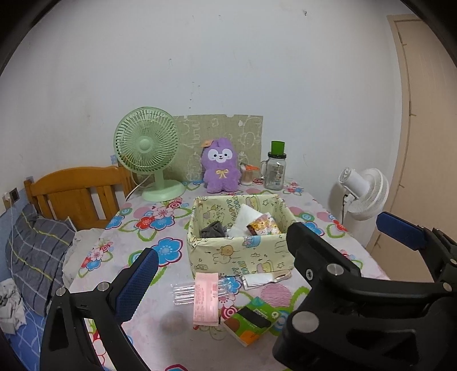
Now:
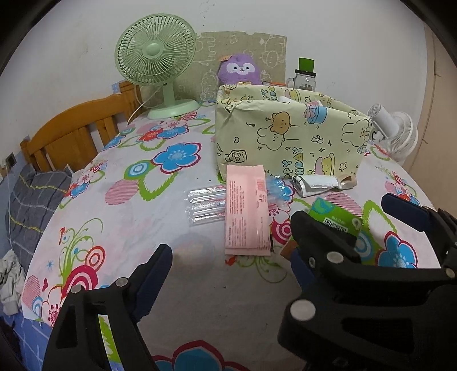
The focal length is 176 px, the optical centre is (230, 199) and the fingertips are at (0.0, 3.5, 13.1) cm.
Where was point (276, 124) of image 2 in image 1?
[224, 251]
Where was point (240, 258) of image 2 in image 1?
[201, 326]
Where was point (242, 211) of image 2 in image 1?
[202, 302]
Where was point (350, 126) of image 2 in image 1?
[281, 242]
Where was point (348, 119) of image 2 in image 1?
[279, 239]
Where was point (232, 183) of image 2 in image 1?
[198, 285]
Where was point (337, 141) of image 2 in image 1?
[272, 253]
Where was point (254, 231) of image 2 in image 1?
[209, 313]
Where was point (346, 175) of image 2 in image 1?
[282, 272]
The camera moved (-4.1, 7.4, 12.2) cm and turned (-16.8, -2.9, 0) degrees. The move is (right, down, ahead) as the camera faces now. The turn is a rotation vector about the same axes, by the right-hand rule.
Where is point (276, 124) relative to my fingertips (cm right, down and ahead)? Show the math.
Same point in image 1: (224, 251)
Lens distortion: too large to triangulate
Depth ≈ 15.7 cm
Right of the camera ≈ 4.5 cm
Down from the camera ≈ -7.3 cm
Offset = (right, down, depth) - fingertips = (4.5, -7.3, 15.7) - (0.0, 3.5, 13.1) = (4.5, -10.8, 2.6) cm
If I closed now, would that point be between the fingertips? no
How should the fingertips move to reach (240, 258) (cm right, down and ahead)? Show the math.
Same point in image 1: (201, 326)
Lens distortion: too large to triangulate
Depth ≈ 14.2 cm
Right of the camera = (x - centre x) × depth / focal length = (240 - 230) × 14.2 / 176 = 0.8 cm
Down from the camera = (y - centre y) × depth / focal length = (258 - 199) × 14.2 / 176 = 4.8 cm
Offset = (right, down, depth) - fingertips = (0.8, 4.8, 14.2) - (0.0, 3.5, 13.1) = (0.8, 1.3, 1.1) cm
If I closed now, would that point be between the fingertips? maybe
